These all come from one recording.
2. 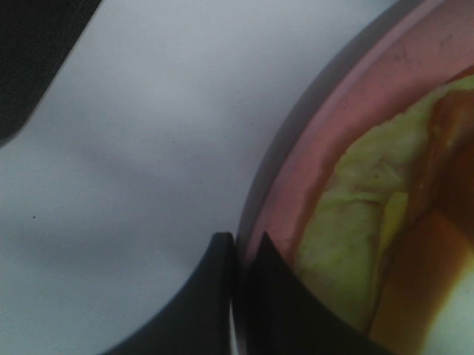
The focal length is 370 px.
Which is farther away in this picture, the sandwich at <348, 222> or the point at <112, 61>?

point at <112, 61>

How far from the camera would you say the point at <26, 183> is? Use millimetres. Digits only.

210

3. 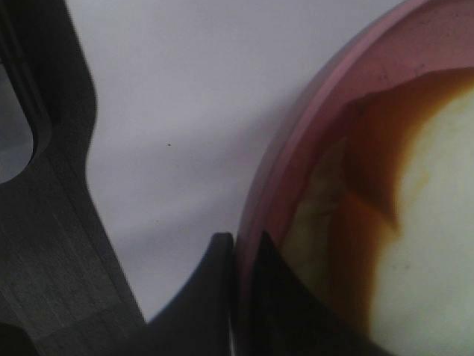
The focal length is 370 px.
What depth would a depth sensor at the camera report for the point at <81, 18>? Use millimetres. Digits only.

206

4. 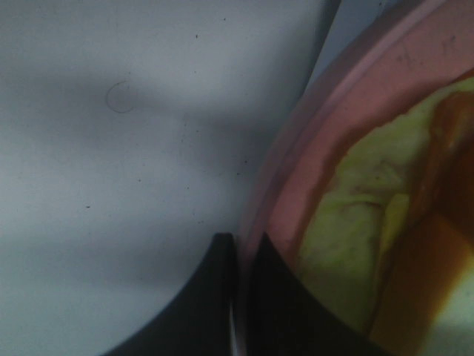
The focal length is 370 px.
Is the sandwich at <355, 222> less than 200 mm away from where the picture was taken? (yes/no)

yes

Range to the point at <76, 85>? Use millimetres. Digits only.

170

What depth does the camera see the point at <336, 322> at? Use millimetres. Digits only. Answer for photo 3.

71

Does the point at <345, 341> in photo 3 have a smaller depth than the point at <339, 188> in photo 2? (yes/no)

yes

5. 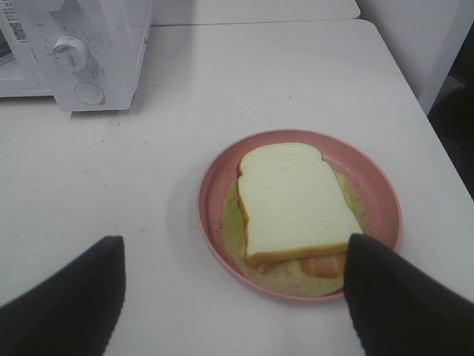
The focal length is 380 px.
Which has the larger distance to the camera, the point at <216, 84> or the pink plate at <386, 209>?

point at <216, 84>

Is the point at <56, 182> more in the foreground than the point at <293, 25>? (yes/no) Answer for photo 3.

no

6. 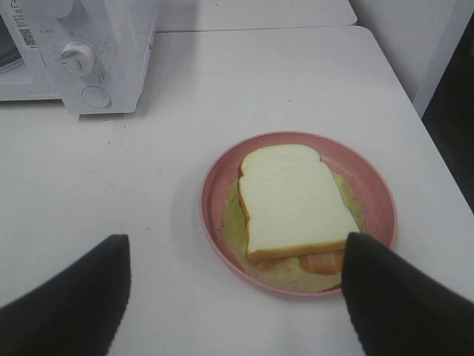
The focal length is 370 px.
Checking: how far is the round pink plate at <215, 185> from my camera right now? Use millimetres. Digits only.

435

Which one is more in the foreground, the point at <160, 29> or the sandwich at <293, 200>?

sandwich at <293, 200>

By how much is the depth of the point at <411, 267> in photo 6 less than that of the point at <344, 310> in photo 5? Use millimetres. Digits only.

265

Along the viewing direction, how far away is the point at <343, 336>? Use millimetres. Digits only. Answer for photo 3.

66

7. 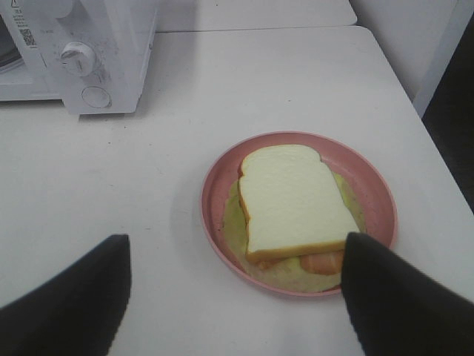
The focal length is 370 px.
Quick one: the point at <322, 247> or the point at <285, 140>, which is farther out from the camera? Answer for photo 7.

point at <285, 140>

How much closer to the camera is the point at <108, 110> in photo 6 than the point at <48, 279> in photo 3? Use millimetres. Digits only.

430

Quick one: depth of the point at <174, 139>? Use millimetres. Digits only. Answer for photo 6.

507

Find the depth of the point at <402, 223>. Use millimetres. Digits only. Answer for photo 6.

415

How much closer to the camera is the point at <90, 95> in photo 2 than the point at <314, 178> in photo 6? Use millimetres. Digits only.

193

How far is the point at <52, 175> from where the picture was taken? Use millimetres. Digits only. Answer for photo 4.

180

